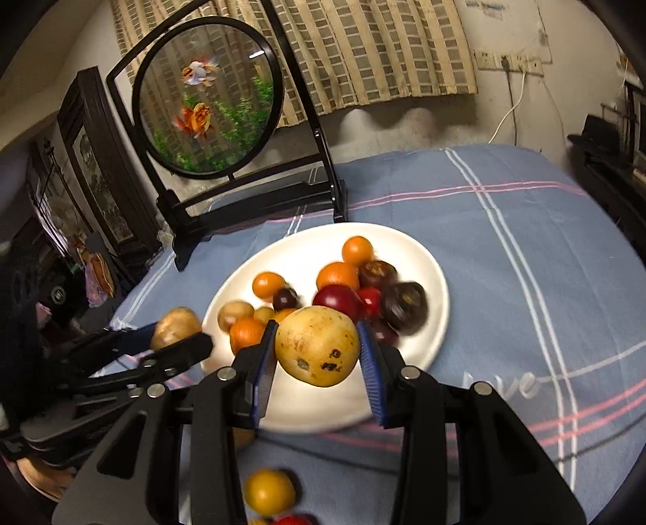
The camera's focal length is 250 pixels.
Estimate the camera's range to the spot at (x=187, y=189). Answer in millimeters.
1236 mm
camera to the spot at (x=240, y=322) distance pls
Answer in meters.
0.221 m
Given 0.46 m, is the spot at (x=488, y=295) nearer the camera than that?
Yes
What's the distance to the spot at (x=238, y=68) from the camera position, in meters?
0.272 m
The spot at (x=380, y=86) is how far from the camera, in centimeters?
67.9 cm
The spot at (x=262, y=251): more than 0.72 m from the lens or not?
No
